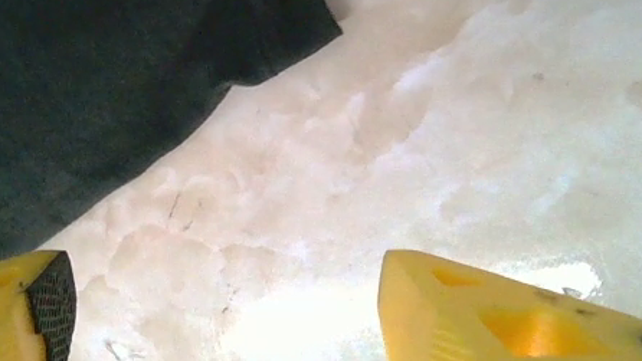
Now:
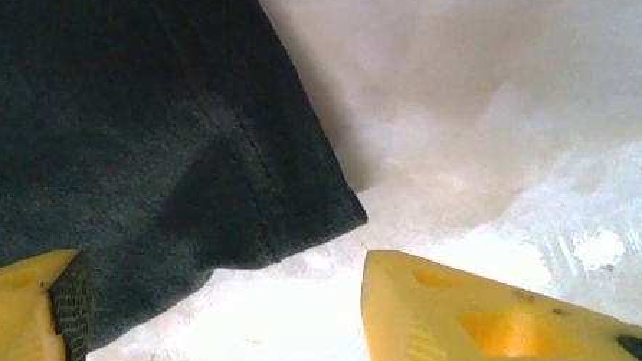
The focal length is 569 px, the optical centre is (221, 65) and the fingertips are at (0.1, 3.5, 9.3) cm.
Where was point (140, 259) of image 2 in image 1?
[165, 94]
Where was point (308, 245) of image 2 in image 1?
[298, 58]
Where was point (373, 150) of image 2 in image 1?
out of view
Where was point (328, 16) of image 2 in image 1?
out of view
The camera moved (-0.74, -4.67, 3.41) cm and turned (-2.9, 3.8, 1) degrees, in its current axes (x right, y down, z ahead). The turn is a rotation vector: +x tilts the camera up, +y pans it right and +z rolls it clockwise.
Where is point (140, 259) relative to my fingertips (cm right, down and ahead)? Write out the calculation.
Same point in image 1: (165, 94)
Lens distortion: small
Corrected for the turn = (165, 94) rotated by (2.9, -3.8, -1) degrees = (127, 67)
Parallax in y = 67 - 259 = -192 px
Pixels from centre = 67 - 65 = 2 px
Depth = (focal length · move down - pixels from centre · move ahead) / parallax = (569 · (-4.67) - 2 · 3.41) / (-192) = (-2657.23 - 6.82) / (-192) = -2664.05 / (-192) = 13.9 cm
Right of the camera = (x - centre x) · depth / focal length = (140 - 221) · 13.9 / 569 = -2.0 cm
Down from the camera = (y - centre y) · depth / focal length = (259 - 65) · 13.9 / 569 = 4.7 cm
Offset = (right, down, depth) - fingertips = (-2.0, 4.7, 13.9) - (0.1, 3.5, 9.3) = (-2.1, 1.2, 4.6) cm
Between the fingers? no
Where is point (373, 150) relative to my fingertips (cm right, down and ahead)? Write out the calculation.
Same point in image 1: out of view, so can't triangulate
Depth ≈ 12.3 cm
Right of the camera = (x - centre x) · depth / focal length = (373 - 221) · 12.3 / 569 = 3.3 cm
Down from the camera = (y - centre y) · depth / focal length = (150 - 65) · 12.3 / 569 = 1.8 cm
Offset = (right, down, depth) - fingertips = (3.3, 1.8, 12.3) - (0.1, 3.5, 9.3) = (3.2, -1.7, 3.0) cm
Between the fingers? no
